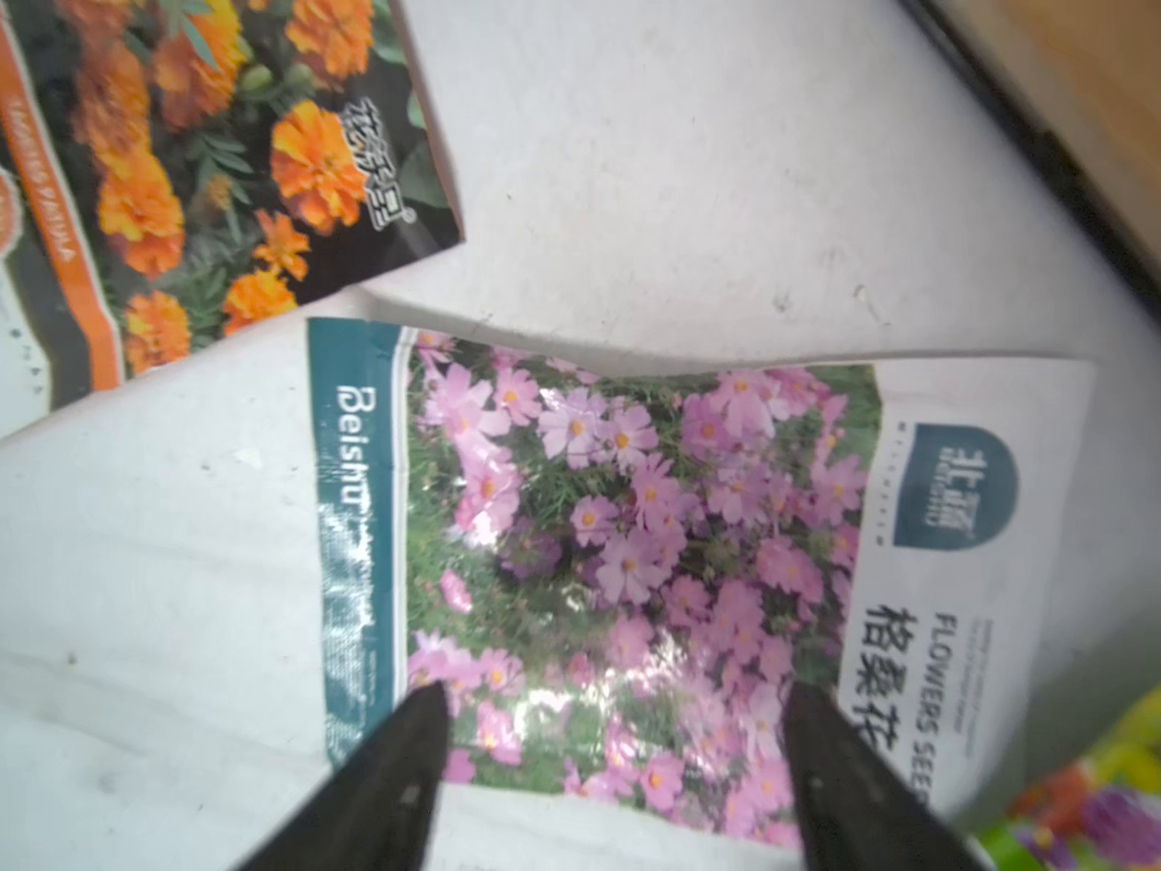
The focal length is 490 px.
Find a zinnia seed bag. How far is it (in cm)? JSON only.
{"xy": [607, 551], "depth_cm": 11.3}
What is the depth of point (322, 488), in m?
0.121
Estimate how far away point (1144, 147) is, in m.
0.083
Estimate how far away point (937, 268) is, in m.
0.102
